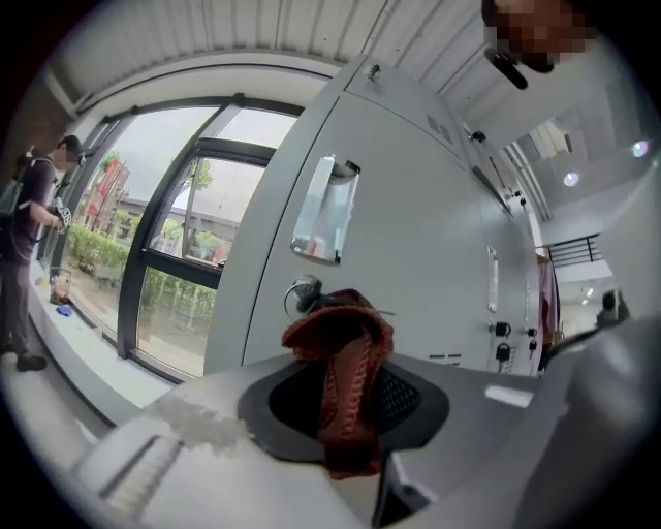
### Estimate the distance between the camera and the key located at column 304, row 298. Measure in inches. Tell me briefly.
The depth is 4.4in.

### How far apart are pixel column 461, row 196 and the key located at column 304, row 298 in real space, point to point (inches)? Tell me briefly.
Best guess: 10.9in.

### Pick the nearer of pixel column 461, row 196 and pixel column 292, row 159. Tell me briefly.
Looks like pixel column 292, row 159.

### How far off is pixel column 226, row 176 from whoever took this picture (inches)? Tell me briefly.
About 34.0in from the camera.

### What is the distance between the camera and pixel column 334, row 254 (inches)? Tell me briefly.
4.8in.

